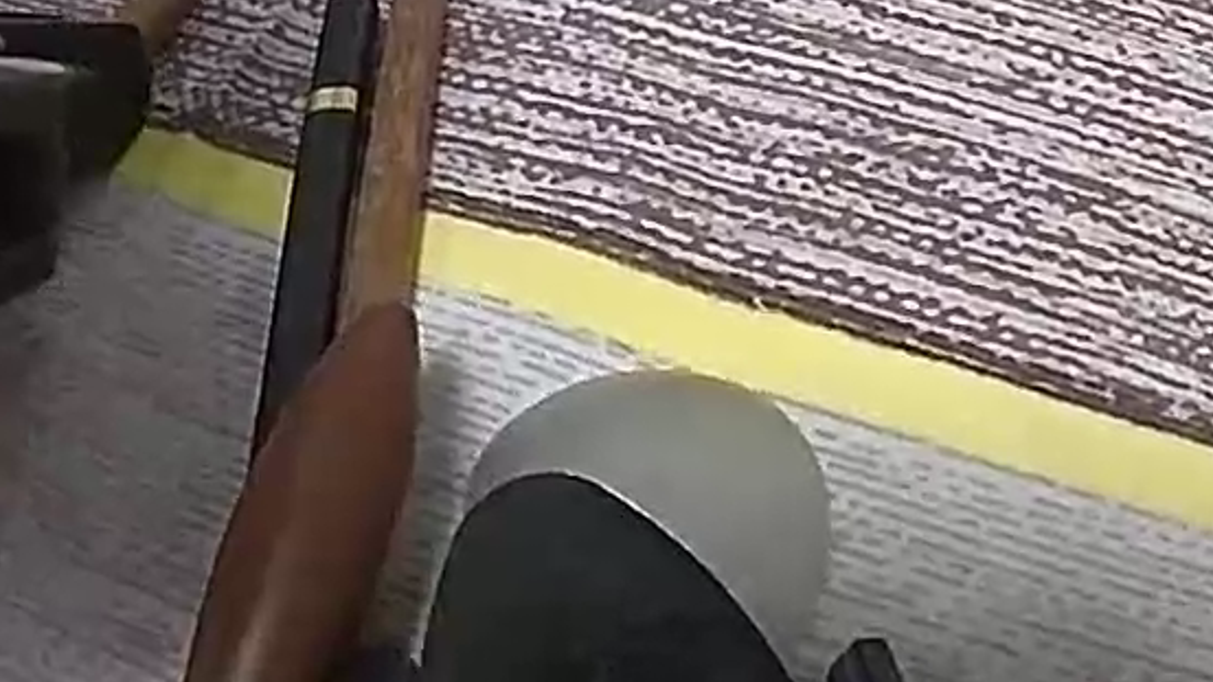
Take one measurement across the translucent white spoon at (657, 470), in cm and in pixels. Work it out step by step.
Real size: about 3.5 cm
Endpoints: (533, 405), (829, 560)
Apparent size = sqrt((829 - 533)^2 + (560 - 405)^2) = 334 px
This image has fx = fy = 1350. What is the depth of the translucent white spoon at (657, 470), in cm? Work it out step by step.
Depth = focal length * real size / apparent size = 1350 * 3.5 / 334 = 14.1 cm
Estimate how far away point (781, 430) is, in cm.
14.3
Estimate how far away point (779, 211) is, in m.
0.163
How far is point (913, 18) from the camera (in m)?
0.182
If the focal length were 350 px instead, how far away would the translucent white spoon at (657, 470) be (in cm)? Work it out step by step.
Depth = focal length * real size / apparent size = 350 * 3.5 / 334 = 3.7 cm
